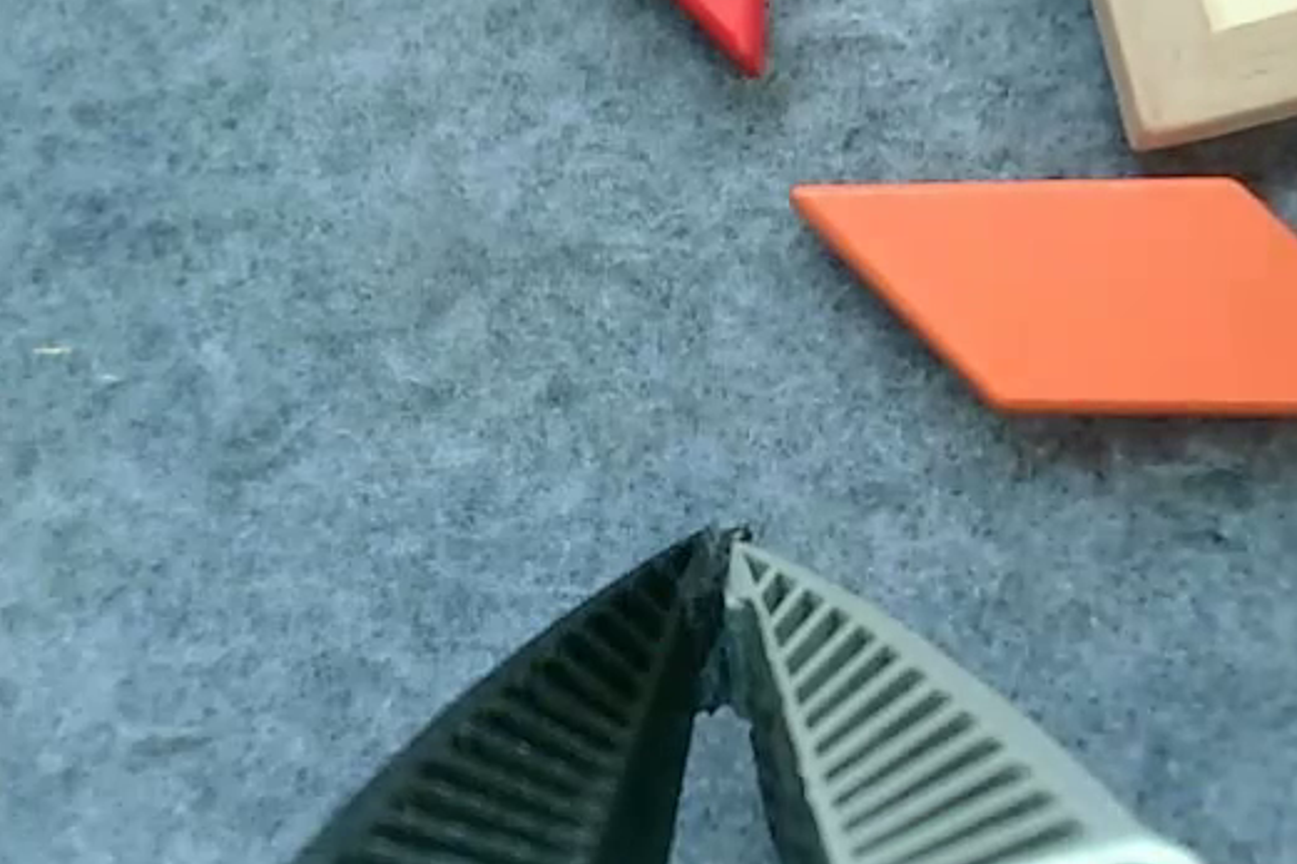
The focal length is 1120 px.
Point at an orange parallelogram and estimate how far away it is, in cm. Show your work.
Position in the image: (1126, 295)
Opposite edges: (1130, 415), (1132, 181)
Size in pixels = √((1132 - 1130)² + (415 - 181)²) = 234 px
Physical size ≈ 2.5 cm
Distance from the camera = focal length · physical size / size in pixels = 1120 · 2.5 / 234 = 12.0 cm
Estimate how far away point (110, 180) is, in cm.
15.0
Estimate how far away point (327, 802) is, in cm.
14.2
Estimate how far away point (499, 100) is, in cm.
14.2
